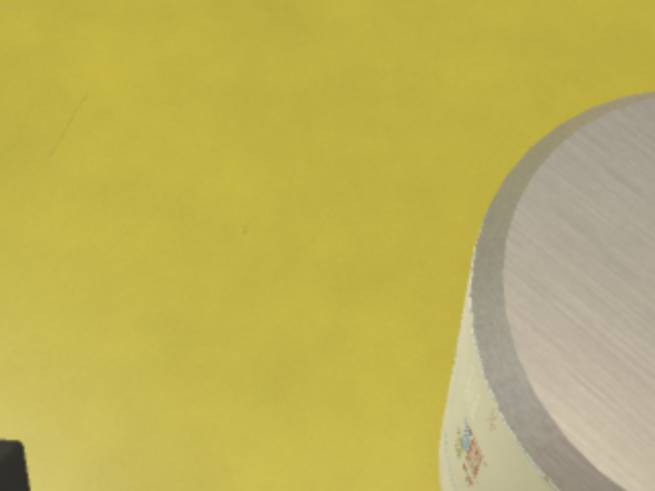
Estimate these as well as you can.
If I'm looking through this camera, how far away is the spot at [268, 27]? No need to be exact. Answer: about 28 centimeters
Tell me the distance from the camera to the spot at [288, 123]. No need to be exact. Answer: about 26 centimeters
How far is the spot at [3, 137] from me, looking through this camera? No need to be exact. Answer: about 26 centimeters
